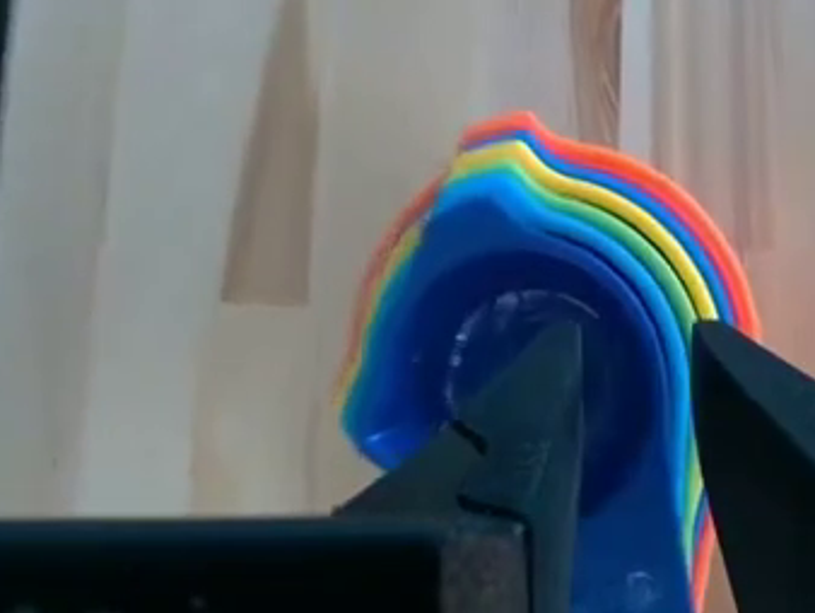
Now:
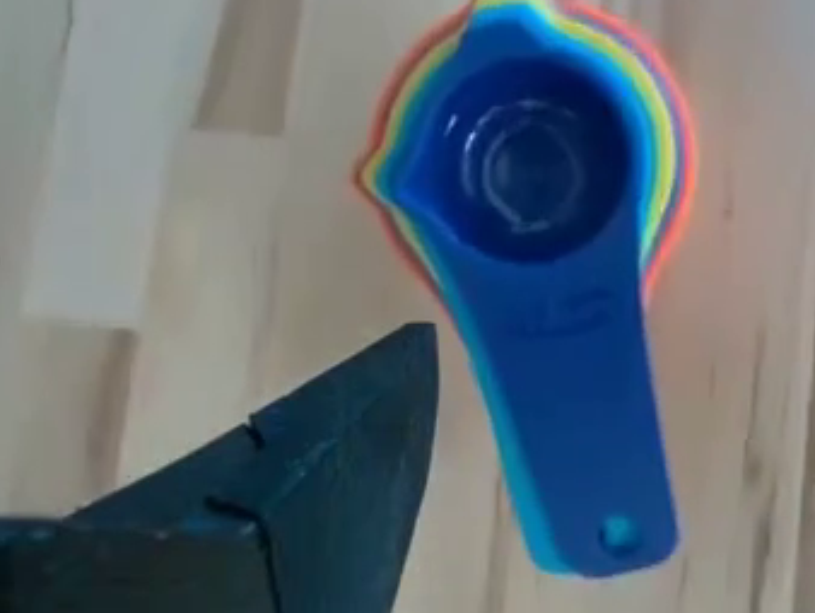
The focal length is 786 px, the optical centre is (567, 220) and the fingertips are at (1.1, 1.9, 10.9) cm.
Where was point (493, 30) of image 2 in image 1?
[460, 213]
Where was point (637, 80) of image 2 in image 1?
[655, 250]
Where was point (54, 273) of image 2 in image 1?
[104, 475]
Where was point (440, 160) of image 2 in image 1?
[413, 390]
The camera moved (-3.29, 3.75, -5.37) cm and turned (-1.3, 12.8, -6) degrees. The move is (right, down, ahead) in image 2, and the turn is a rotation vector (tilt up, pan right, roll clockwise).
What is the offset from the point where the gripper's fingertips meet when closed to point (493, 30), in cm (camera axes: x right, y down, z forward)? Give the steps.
Same point in image 1: (460, 213)
Lens distortion: small
With the camera's turn undone = (460, 213) rotated by (1.3, -12.8, 6) degrees = (275, 173)
Disparity in x = 275 - 493 = -218 px
Pixels from centre = 275 - 567 = -292 px
Depth = (focal length * move right - pixels from centre * move ahead) / disparity = (786 * (-3.29) - (-292) * (-5.37)) / (-218) = (-2585.94 - 1568.04) / (-218) = -4153.98 / (-218) = 19.1 cm
Right of the camera = (x - centre x) * depth / focal length = (493 - 567) * 19.1 / 786 = -1.8 cm
Down from the camera = (y - centre y) * depth / focal length = (30 - 220) * 19.1 / 786 = -4.6 cm
Offset = (right, down, depth) - fingertips = (-1.8, -4.6, 19.1) - (1.1, 1.9, 10.9) = (-2.9, -6.5, 8.2) cm
Between the fingers? no
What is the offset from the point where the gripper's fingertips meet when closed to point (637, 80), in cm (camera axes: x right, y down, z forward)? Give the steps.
Same point in image 1: (655, 250)
Lens distortion: small
With the camera's turn undone = (655, 250) rotated by (1.3, -12.8, 6) degrees = (476, 232)
Disparity in x = 476 - 637 = -161 px
Pixels from centre = 476 - 567 = -91 px
Depth = (focal length * move right - pixels from centre * move ahead) / disparity = (786 * (-3.29) - (-91) * (-5.37)) / (-161) = (-2585.94 - 488.67) / (-161) = -3074.61 / (-161) = 19.1 cm
Right of the camera = (x - centre x) * depth / focal length = (637 - 567) * 19.1 / 786 = 1.7 cm
Down from the camera = (y - centre y) * depth / focal length = (80 - 220) * 19.1 / 786 = -3.4 cm
Offset = (right, down, depth) - fingertips = (1.7, -3.4, 19.1) - (1.1, 1.9, 10.9) = (0.6, -5.3, 8.2) cm
Between the fingers? no
